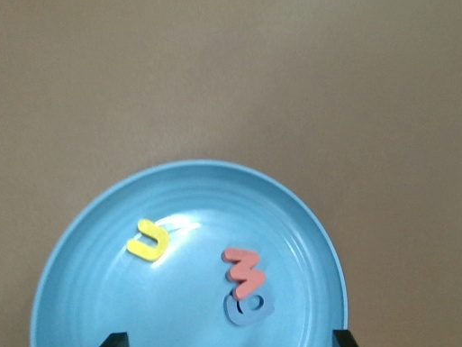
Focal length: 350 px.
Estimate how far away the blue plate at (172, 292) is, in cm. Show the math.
Actual span ≈ 19.4 cm
Endpoints: (37, 292), (345, 292)
Span in pixels = 345 - 37 = 308 px
Distance = focal length × actual span / span in pixels = 350 × 19.4 / 308 = 22.0 cm
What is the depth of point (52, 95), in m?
0.231
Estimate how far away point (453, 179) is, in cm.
33.5
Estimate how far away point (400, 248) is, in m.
0.303
